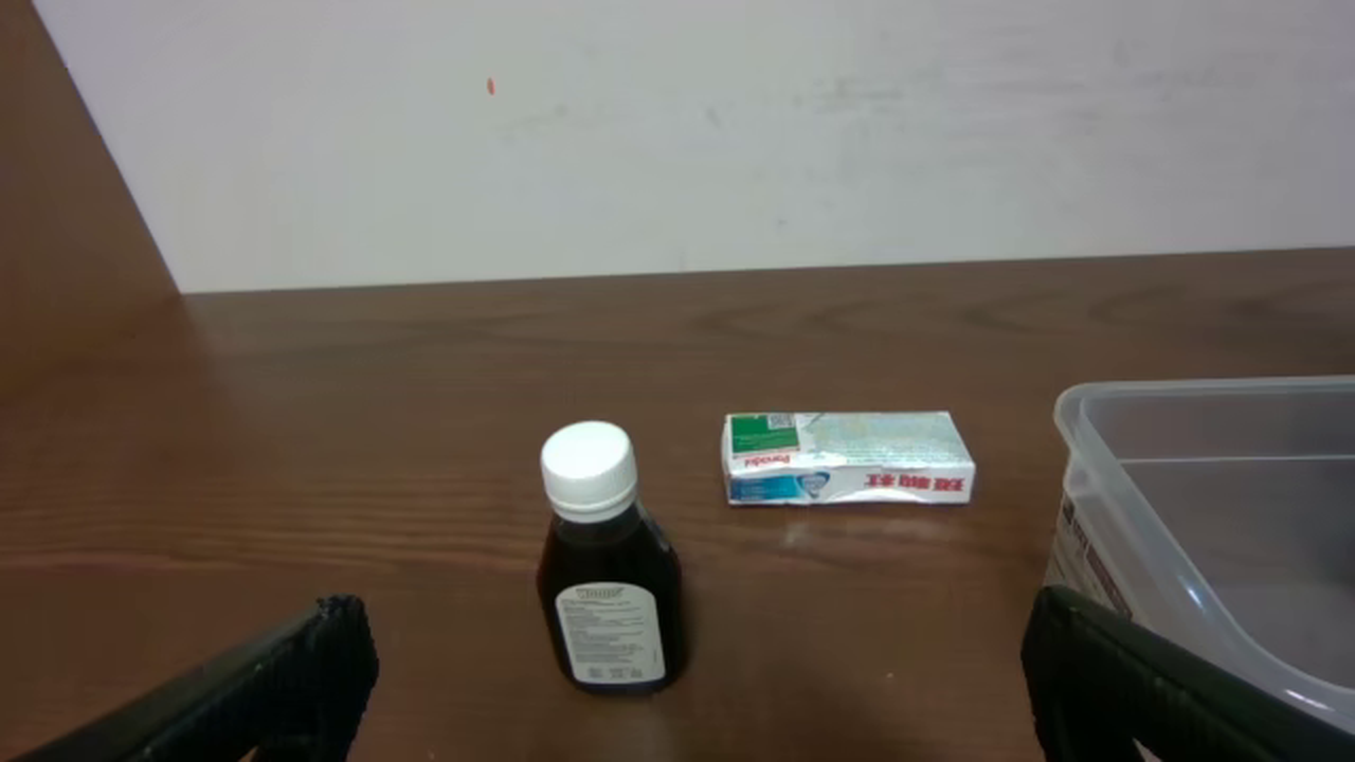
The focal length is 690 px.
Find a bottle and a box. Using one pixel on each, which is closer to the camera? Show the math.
Bottle: pixel (608, 574), depth ≈ 23.3 cm
Box: pixel (801, 458), depth ≈ 33.6 cm
Compare the depths: 23.3 < 33.6
Closer: bottle
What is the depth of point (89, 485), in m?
0.413
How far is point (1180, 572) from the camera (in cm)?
17.2
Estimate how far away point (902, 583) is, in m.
0.305
